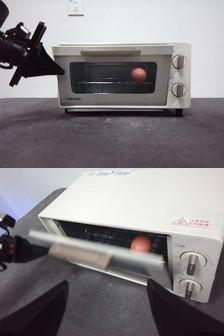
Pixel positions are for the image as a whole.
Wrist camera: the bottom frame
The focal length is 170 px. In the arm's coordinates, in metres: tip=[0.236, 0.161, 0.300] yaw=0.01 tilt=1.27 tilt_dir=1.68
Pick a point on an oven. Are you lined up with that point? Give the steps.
Oven: at (142, 195)
Where the gripper would land if lowered vertically: (131, 330)
Error right in the picture ≈ 0.053 m
Error up in the picture ≈ 0.239 m
Picture right, in the arm's axes = (cos(yaw), sin(yaw)) = (cos(0.01), sin(0.01)) = (1.000, 0.010)
Picture up, in the arm's axes = (-sin(yaw), cos(yaw)) = (-0.010, 1.000)
Move = error right × picture right + error up × picture up = 0.053 × (1.000, 0.010) + 0.239 × (-0.010, 1.000) = (0.051, 0.240) m
Target = tip + move = (0.236, 0.161) + (0.051, 0.240) = (0.287, 0.401) m
Length of the move = √(0.051² + 0.240²) = 0.245 m
Lined up (within 0.02 m)? 0.245 ≥ 0.02, so no
